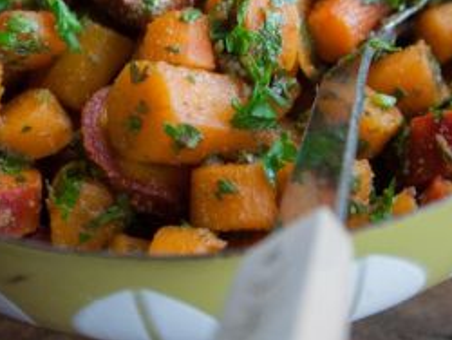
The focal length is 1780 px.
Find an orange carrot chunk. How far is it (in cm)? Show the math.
Position in the image: (174, 114)
Edges: (107, 109), (254, 134)
Apparent span = sqrt((254 - 107)^2 + (134 - 109)^2) = 149 px
True span ≈ 4.0 cm
Distance from the camera = focal length * true span / apparent span = 1780 * 4.0 / 149 = 47.8 cm
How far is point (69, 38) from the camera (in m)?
0.509
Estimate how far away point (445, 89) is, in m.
0.525
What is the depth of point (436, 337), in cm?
50.5
